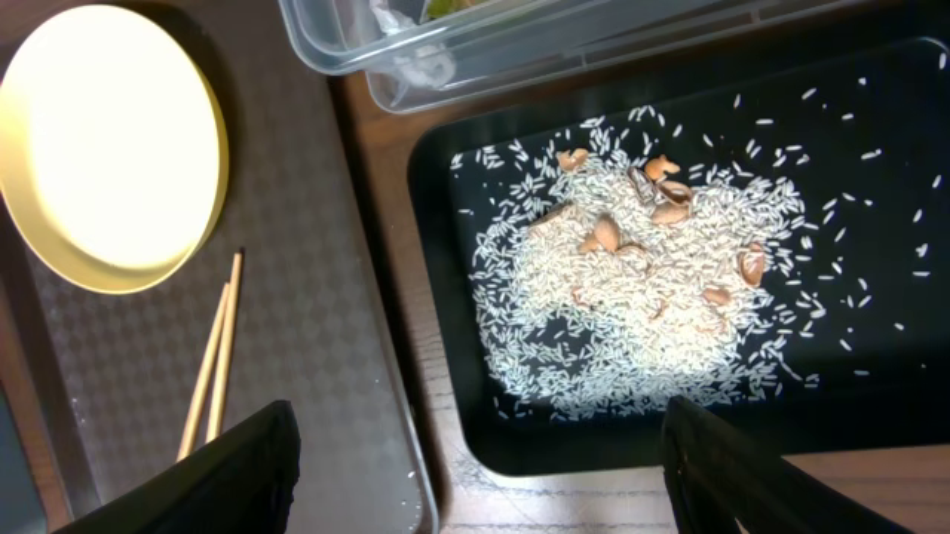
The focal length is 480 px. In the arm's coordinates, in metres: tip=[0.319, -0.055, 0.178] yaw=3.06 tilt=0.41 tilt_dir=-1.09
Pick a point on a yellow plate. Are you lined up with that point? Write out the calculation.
Yellow plate: pixel (113, 141)
Going straight down, the gripper lands at: (544, 299)
Error right in the picture ~ -0.298 m
Error up in the picture ~ 0.098 m
Picture right, in the arm's axes = (cos(yaw), sin(yaw)) = (cos(3.06), sin(3.06)) = (-0.997, 0.082)
Picture up, in the arm's axes = (-sin(yaw), cos(yaw)) = (-0.082, -0.997)
Move = error right * picture right + error up * picture up = -0.298 * (-0.997, 0.082) + 0.098 * (-0.082, -0.997) = (0.289, -0.122) m
Target = tip + move = (0.319, -0.055) + (0.289, -0.122) = (0.608, -0.177) m
Distance to move = sqrt(0.289**2 + (-0.122)**2) = 0.314 m
Lined up (within 0.02 m)? 0.314 >= 0.02, so no
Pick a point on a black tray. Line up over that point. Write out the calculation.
Black tray: pixel (879, 410)
Going straight down, the gripper lands at: (544, 299)
Error right in the picture ~ 0.165 m
Error up in the picture ~ -0.047 m
Picture right, in the arm's axes = (cos(yaw), sin(yaw)) = (cos(3.06), sin(3.06)) = (-0.997, 0.082)
Picture up, in the arm's axes = (-sin(yaw), cos(yaw)) = (-0.082, -0.997)
Move = error right * picture right + error up * picture up = 0.165 * (-0.997, 0.082) + (-0.047) * (-0.082, -0.997) = (-0.161, 0.060) m
Target = tip + move = (0.319, -0.055) + (-0.161, 0.060) = (0.158, 0.005) m
Distance to move = sqrt((-0.161)**2 + 0.060**2) = 0.172 m
Lined up to begin with (within 0.02 m)? 0.172 >= 0.02, so no
